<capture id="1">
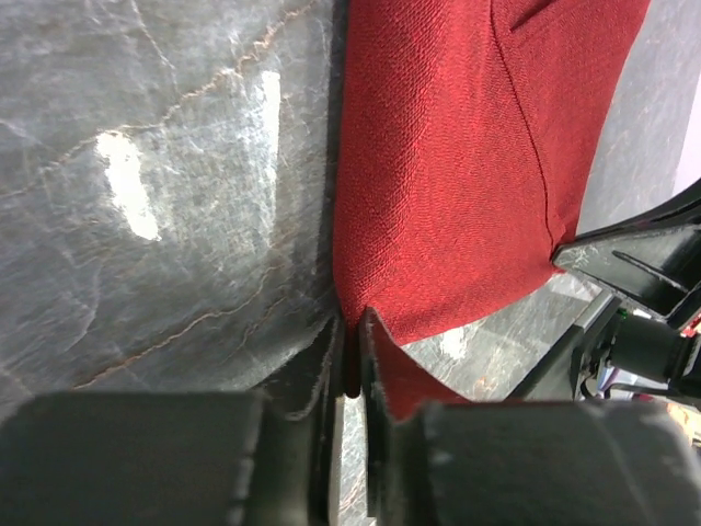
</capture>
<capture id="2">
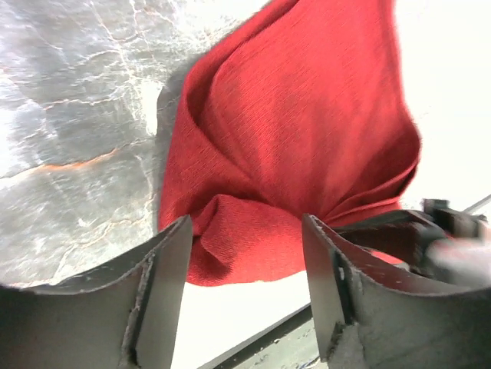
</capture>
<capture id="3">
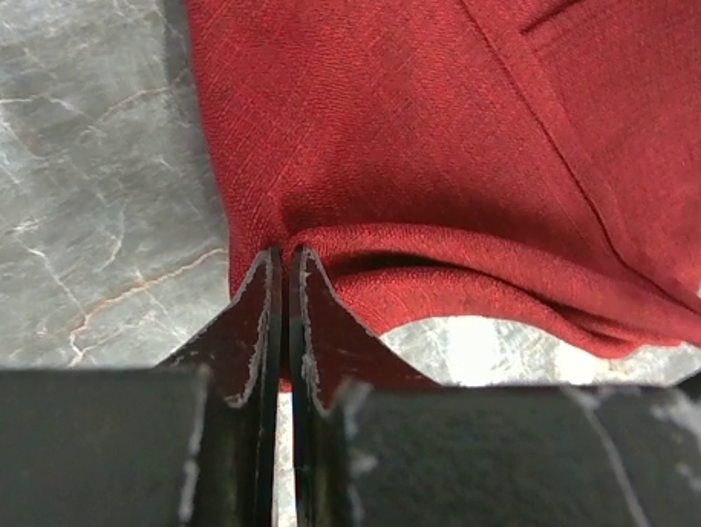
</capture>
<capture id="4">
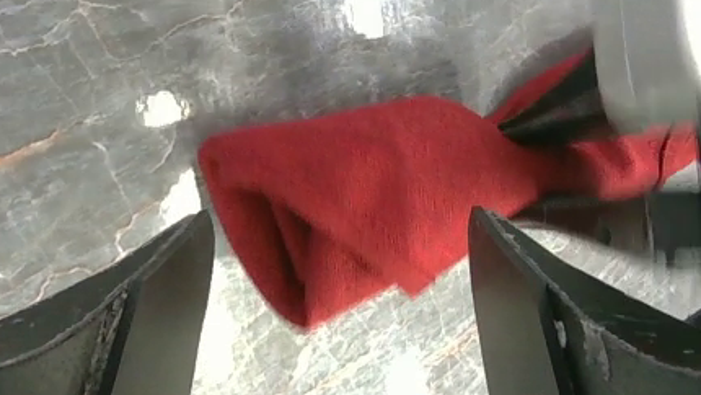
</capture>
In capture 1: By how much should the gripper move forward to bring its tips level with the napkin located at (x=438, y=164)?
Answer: 0.058 m
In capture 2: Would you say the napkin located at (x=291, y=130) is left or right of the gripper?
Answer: Right
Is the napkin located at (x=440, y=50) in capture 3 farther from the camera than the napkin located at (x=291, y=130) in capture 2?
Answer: No
